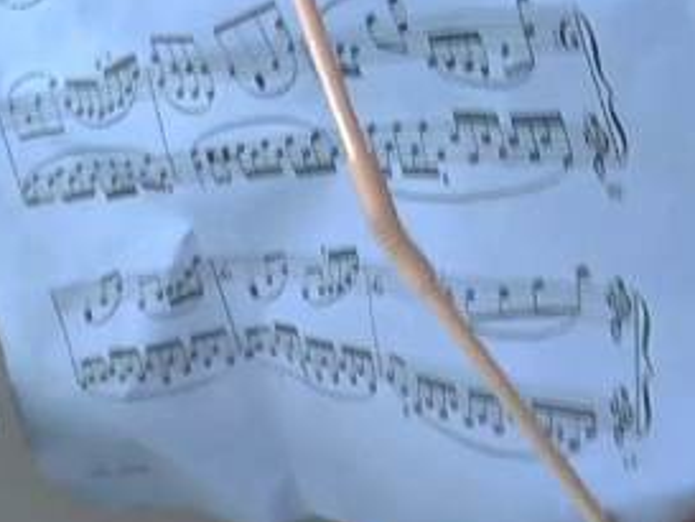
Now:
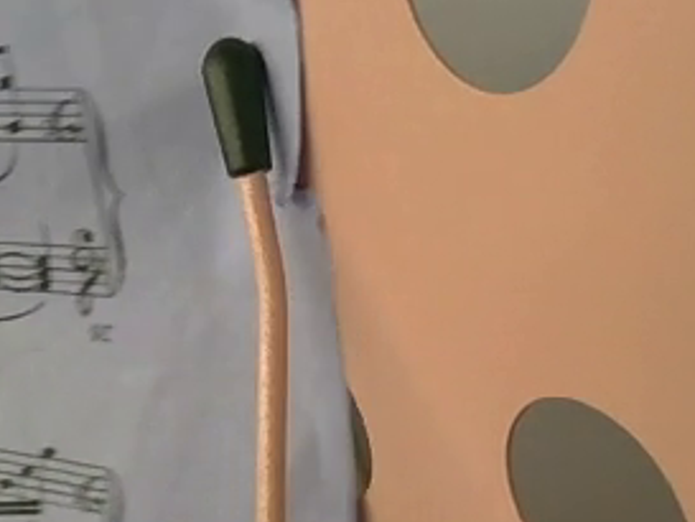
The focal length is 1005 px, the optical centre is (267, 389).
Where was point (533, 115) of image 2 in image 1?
out of view
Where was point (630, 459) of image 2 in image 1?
out of view
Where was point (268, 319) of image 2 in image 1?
out of view
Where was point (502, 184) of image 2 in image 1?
out of view
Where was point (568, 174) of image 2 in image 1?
out of view
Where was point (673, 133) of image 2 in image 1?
out of view
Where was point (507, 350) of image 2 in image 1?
out of view
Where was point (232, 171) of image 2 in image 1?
out of view
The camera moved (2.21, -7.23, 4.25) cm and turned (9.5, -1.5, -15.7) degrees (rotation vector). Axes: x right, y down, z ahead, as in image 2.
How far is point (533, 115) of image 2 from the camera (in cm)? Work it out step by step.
Match in image 1: out of view, so can't triangulate
Depth: about 8.3 cm
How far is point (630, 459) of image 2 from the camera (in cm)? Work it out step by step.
Match in image 1: out of view, so can't triangulate
Depth: about 8.3 cm
